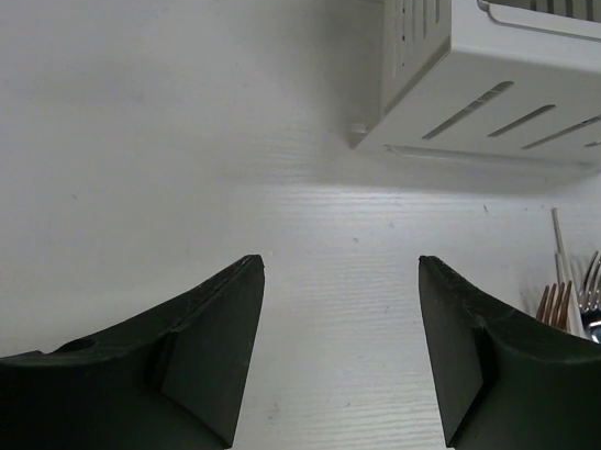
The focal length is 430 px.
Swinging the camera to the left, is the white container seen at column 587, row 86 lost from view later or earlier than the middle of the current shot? Earlier.
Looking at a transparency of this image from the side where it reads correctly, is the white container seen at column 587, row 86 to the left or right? Right.
